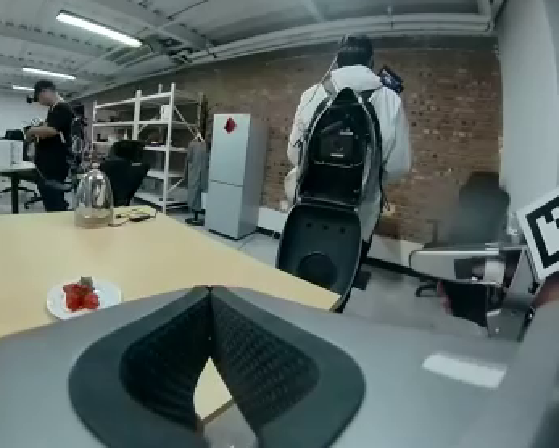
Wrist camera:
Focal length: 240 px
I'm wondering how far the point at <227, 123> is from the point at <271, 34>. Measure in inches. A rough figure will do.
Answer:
Approx. 47 inches.
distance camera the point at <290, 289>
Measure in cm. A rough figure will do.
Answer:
Approx. 65 centimetres.
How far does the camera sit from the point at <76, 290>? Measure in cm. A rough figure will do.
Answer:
Approx. 36 centimetres.
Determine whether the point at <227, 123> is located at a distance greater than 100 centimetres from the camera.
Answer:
Yes.
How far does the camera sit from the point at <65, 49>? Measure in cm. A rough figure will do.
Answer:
Approx. 226 centimetres.
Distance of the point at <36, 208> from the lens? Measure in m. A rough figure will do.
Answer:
Approx. 2.33 metres.
